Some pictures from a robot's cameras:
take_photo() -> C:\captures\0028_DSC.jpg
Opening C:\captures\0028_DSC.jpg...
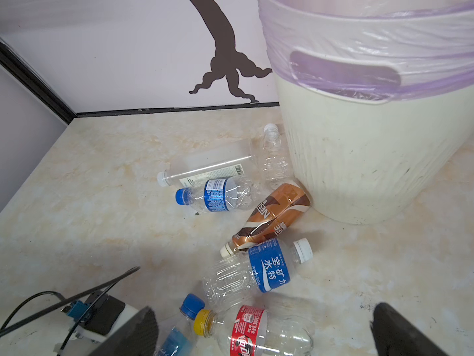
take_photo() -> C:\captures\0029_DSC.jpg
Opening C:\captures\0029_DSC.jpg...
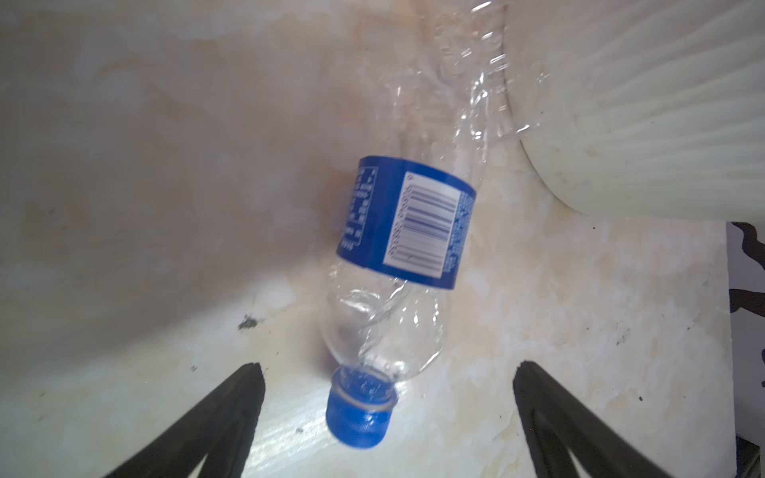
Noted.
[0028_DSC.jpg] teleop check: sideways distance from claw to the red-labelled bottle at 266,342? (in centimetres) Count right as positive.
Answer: 0.5
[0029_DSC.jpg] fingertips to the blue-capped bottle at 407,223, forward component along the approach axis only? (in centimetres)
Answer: 3.0
